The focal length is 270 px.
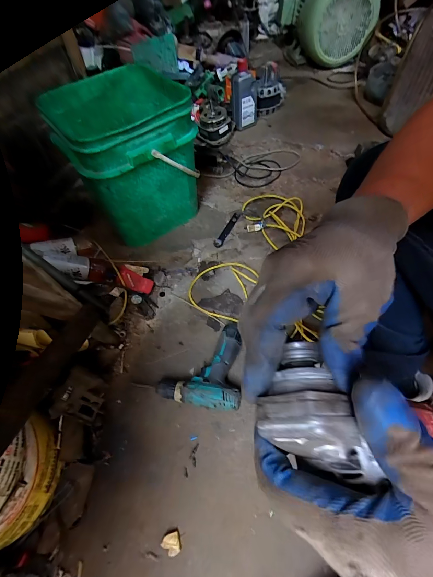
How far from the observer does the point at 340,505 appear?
134 millimetres

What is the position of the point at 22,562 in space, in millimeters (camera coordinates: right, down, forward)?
(-309, 436, 433)

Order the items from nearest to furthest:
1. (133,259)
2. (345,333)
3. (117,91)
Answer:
(345,333) < (117,91) < (133,259)

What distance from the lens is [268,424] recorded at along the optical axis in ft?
0.495

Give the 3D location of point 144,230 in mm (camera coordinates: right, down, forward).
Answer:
(-193, -156, 728)

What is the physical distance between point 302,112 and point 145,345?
3.054ft

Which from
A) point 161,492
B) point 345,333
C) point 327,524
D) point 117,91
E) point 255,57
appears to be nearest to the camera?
point 327,524

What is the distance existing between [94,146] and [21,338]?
363mm

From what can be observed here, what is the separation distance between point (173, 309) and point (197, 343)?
12.0cm

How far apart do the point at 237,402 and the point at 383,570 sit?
0.466 m

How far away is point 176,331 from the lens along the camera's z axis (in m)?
0.710

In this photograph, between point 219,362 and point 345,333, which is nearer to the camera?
point 345,333

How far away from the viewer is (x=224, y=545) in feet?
1.516

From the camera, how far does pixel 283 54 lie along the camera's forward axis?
921 millimetres

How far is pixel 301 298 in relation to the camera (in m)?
0.166

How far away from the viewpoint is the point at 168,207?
2.365 feet

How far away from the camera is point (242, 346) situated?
669 millimetres

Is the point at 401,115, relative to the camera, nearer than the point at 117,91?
No

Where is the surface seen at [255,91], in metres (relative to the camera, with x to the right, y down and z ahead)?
(0.120, -0.605, 0.833)

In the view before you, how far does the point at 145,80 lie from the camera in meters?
0.573

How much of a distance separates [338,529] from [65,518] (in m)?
0.561

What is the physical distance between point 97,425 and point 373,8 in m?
1.306

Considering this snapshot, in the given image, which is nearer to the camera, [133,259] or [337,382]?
[337,382]
